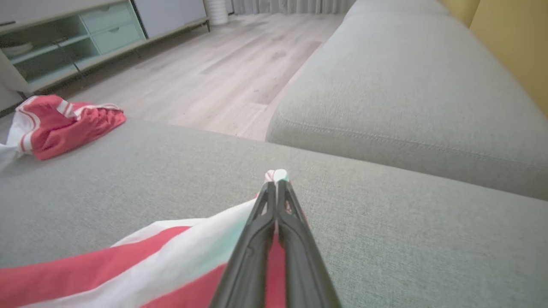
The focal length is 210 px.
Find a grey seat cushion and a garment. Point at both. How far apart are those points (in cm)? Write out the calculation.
Grey seat cushion: at (404, 99), depth ≈ 40.6 cm
Garment: at (56, 125), depth ≈ 33.6 cm
Difference across the image ≈ 62.2 cm
Depth difference = 40.6 - 33.6 = 7.0 cm
Total distance = √(difference across the image² + depth difference²) = √(62.2² + 7.0²) = 62.6 cm
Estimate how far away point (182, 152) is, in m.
0.322
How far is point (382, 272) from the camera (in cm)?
17.2
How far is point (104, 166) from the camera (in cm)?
30.7
